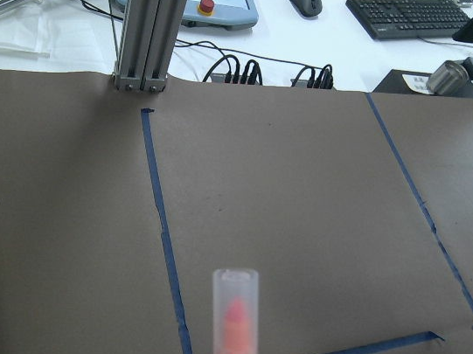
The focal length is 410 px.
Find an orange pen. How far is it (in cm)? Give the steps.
Pixel: (235, 332)
Endpoints: (213, 335), (257, 335)
Span in pixels = 257 - 213 = 44 px
Actual span ~ 1.5 cm
Distance = focal length * actual span / span in pixels = 410 * 1.5 / 44 = 14.0 cm
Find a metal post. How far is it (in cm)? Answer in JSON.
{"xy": [143, 34], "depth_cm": 47.5}
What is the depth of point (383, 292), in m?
0.505
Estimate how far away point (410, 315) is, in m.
0.499
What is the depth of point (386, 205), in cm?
58.4
